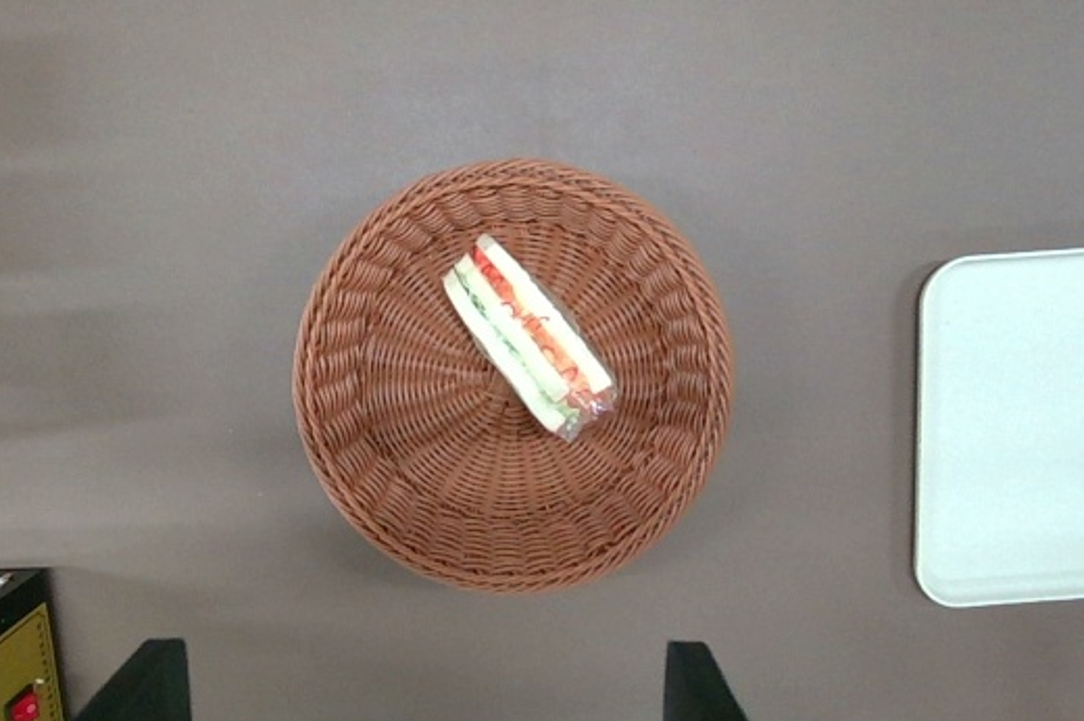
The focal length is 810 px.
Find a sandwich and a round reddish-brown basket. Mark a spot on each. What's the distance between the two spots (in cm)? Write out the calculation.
Sandwich: at (530, 334), depth ≈ 49.3 cm
Round reddish-brown basket: at (386, 457), depth ≈ 59.1 cm
Difference in the image plane ≈ 13.0 cm
Depth difference = 59.1 - 49.3 = 9.8 cm
Straight-line distance = sqrt(difference in the image plane^2 + depth difference^2) = sqrt(13.0^2 + 9.8^2) = 16.3 cm
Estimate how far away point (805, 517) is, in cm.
61.3
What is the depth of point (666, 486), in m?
0.56
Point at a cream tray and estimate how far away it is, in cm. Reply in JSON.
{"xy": [1041, 426], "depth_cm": 59.8}
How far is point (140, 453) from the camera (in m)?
0.61
